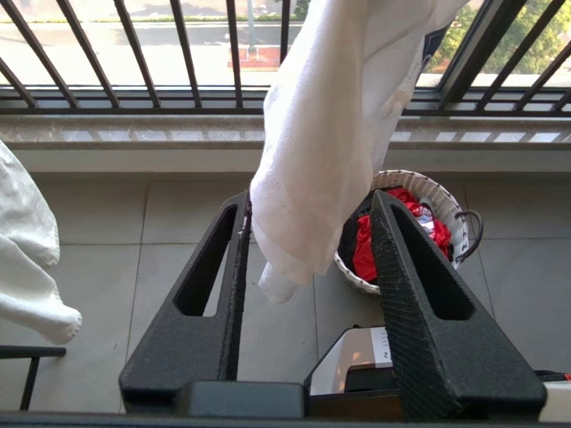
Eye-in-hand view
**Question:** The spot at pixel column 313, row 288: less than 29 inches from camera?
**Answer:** No.

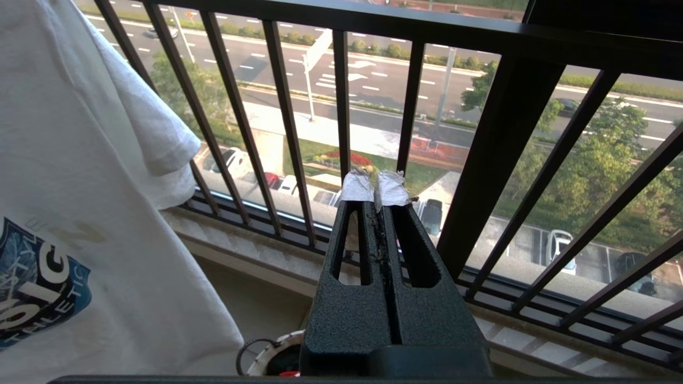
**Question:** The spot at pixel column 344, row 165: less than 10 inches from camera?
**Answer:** No.

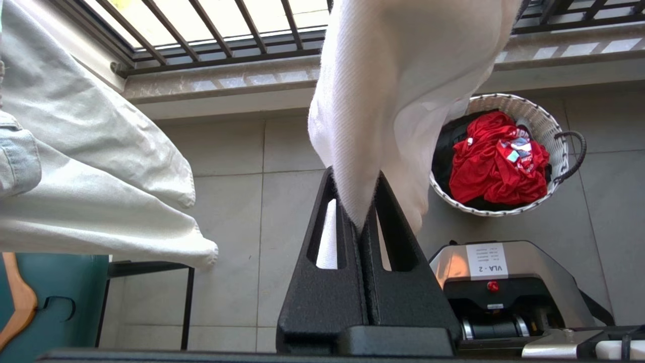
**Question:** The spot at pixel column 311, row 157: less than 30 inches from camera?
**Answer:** No.

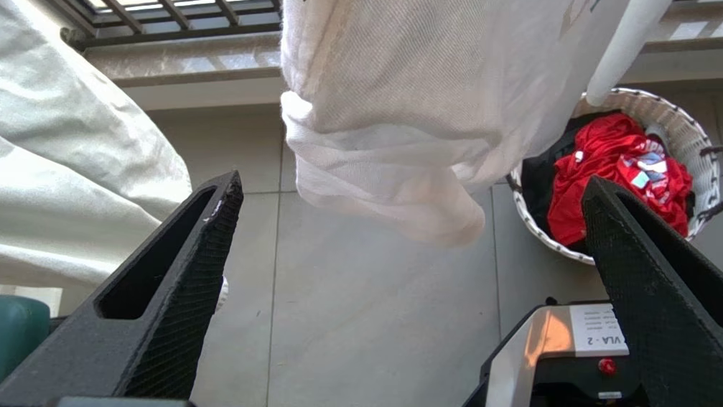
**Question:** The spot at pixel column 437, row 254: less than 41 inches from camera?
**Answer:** No.

